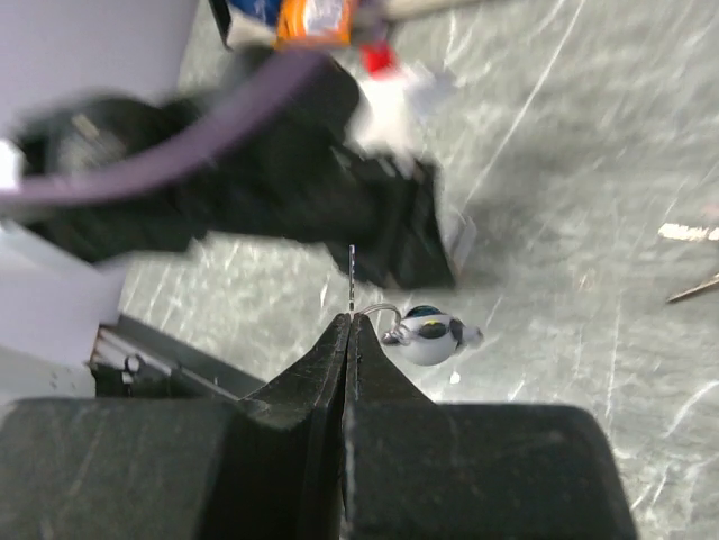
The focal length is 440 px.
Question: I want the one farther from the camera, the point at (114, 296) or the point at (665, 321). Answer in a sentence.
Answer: The more distant is the point at (114, 296).

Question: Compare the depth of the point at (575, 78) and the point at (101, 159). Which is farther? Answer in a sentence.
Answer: The more distant is the point at (575, 78).

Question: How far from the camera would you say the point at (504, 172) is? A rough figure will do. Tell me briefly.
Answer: Somewhere near 15 inches.

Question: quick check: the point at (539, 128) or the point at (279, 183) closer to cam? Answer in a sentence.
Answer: It looks like the point at (279, 183) is nearer.

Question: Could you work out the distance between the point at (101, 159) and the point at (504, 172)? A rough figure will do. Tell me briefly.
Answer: Straight line: 12 inches.

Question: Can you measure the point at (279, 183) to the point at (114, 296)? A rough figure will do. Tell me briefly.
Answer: Roughly 29 inches in a straight line.

